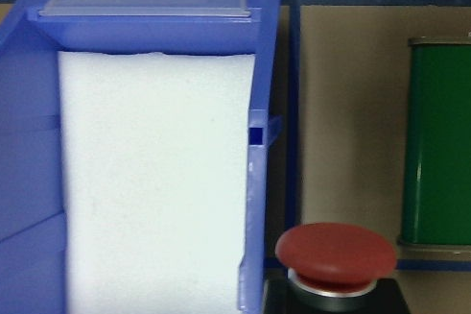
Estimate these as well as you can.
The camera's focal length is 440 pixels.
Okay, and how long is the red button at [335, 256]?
That's around 4.1 centimeters.
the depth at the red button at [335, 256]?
Somewhere near 14.5 centimeters.
